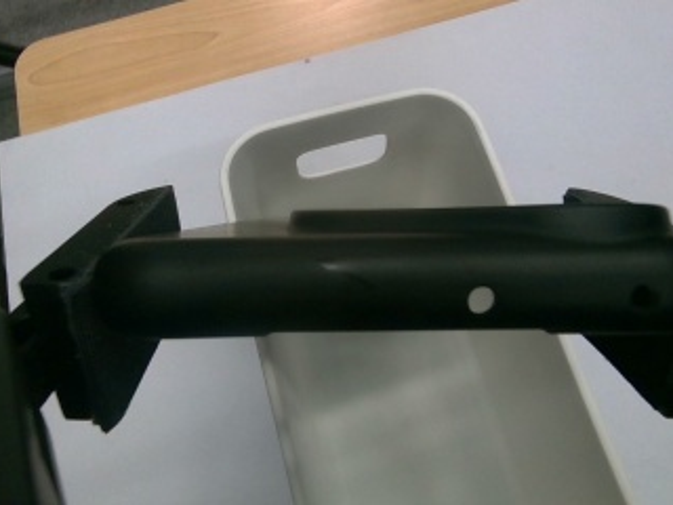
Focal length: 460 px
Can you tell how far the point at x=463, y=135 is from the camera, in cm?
18cm.
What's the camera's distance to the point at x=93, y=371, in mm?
73mm or so.
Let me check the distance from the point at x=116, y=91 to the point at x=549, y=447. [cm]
About 34cm, straight-line.
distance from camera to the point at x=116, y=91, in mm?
Around 321mm.
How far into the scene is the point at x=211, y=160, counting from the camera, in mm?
Its depth is about 275mm.
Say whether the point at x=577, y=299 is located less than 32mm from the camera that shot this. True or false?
False
